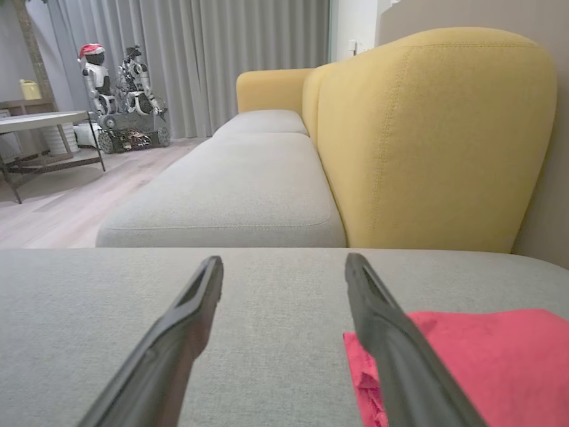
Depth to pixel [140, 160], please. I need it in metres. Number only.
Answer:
2.76
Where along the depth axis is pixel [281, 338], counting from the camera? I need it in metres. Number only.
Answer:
0.28
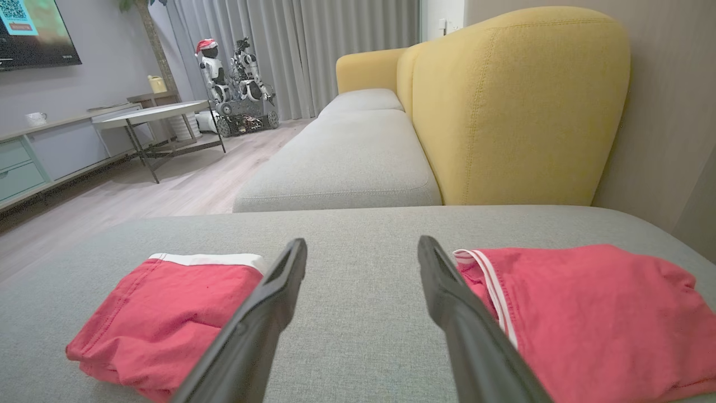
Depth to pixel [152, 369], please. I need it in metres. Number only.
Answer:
0.21
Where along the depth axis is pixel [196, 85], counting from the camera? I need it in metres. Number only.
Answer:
3.63
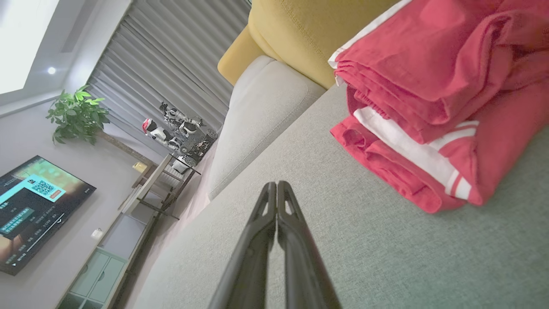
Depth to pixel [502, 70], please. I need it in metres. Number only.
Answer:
0.13
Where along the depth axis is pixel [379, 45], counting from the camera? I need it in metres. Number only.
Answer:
0.19
